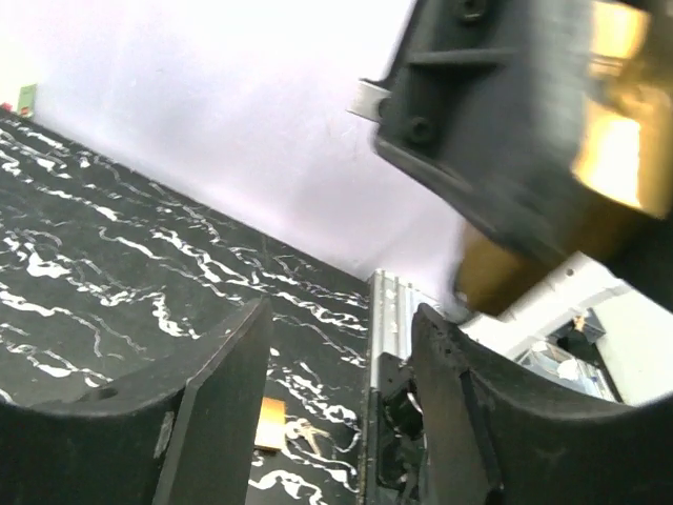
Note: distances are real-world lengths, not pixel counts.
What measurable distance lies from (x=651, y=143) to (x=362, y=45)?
600 millimetres

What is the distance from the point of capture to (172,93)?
0.658 metres

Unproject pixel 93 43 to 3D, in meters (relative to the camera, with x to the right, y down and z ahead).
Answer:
(-0.335, -0.287, 0.627)

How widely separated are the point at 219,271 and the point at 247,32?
0.323 m

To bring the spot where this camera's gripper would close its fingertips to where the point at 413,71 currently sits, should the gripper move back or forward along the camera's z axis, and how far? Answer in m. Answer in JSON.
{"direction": "back", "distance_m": 0.045}

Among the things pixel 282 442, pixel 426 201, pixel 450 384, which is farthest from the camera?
pixel 426 201

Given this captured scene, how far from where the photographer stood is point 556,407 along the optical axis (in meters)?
0.064

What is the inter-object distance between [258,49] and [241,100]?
0.075 metres

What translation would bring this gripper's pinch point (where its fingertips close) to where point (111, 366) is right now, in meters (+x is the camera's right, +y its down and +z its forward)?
(-0.231, 0.098, 0.319)

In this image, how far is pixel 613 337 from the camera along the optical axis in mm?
2647

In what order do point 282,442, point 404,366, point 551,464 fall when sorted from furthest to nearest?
point 404,366
point 282,442
point 551,464

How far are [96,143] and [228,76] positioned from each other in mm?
239

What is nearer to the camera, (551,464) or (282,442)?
(551,464)

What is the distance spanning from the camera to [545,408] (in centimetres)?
6.3

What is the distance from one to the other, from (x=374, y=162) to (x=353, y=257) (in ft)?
0.601

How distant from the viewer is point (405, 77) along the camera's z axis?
0.107 metres

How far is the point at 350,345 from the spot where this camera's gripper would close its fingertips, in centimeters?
52.8

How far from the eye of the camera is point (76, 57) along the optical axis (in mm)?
641

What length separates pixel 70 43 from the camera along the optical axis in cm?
63.0

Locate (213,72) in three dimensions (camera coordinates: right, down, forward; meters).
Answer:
(-0.170, -0.251, 0.635)

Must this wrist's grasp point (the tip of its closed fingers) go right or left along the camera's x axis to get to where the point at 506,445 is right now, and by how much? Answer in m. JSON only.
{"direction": "right", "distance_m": 0.023}

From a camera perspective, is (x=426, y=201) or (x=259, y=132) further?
(x=426, y=201)

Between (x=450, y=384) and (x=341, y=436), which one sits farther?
(x=341, y=436)

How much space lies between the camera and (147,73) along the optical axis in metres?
0.645

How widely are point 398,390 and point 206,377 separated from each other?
0.541 metres

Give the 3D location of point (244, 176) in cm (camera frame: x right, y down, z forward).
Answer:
(-14.6, -12.1, 72.9)

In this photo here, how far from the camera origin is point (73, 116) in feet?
2.269
